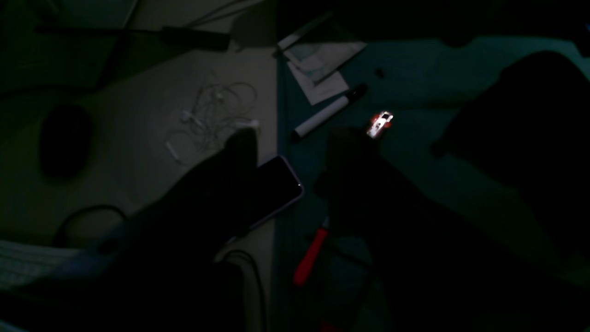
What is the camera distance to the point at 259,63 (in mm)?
421

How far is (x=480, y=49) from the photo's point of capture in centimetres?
42.1

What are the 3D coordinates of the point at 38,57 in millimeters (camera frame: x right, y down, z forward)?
(-440, -188, 412)

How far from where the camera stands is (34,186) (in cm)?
36.7

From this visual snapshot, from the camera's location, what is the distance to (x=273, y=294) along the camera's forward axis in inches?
12.86

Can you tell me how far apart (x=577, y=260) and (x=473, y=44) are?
356 mm

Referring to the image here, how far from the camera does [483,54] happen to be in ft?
1.372

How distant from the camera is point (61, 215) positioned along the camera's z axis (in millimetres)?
357

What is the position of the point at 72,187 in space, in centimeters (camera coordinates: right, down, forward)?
(-33.7, 2.9, 36.7)

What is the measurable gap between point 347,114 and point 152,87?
1.054ft

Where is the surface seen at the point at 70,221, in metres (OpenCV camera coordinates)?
(-0.330, 0.075, 0.355)

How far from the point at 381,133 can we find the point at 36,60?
58.2cm

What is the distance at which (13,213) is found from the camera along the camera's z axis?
357mm

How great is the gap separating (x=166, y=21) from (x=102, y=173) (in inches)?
11.29

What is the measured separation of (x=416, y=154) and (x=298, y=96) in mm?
203

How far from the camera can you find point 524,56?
415mm

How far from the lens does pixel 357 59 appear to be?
1.382 feet

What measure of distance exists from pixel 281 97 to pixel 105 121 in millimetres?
283
